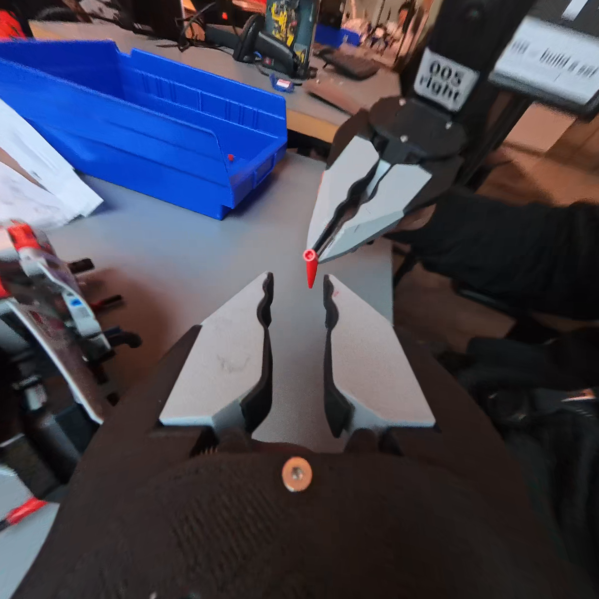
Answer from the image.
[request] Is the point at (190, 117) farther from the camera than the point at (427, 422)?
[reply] Yes
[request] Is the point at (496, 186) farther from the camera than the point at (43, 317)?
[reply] Yes
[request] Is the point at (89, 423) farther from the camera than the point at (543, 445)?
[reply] No
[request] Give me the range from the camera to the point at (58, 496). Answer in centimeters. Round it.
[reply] 11
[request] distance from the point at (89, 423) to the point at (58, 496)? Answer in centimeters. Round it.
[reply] 3
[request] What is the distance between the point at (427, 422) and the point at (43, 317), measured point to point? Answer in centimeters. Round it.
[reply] 16
